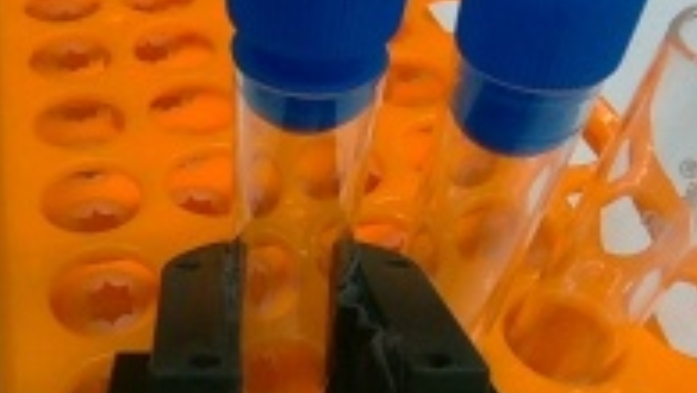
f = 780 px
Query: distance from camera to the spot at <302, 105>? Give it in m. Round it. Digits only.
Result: 0.06
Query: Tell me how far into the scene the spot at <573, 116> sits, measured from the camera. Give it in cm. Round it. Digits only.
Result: 7
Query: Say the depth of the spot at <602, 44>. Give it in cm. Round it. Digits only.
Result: 6
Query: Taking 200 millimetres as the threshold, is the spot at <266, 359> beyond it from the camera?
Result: Nope
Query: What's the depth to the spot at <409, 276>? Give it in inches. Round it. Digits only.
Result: 3
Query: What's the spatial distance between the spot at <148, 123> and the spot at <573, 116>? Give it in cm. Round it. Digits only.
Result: 10
